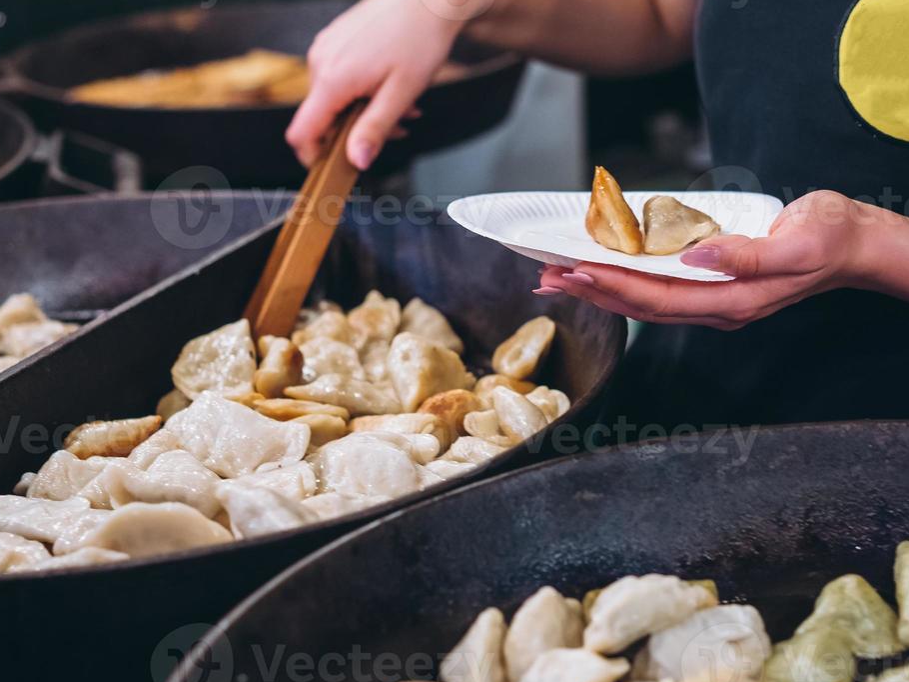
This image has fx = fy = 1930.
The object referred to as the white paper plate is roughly 7 in long.
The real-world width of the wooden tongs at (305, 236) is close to 1 in.
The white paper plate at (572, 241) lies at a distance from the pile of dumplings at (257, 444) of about 8 in.
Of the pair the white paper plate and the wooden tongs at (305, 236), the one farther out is the wooden tongs.
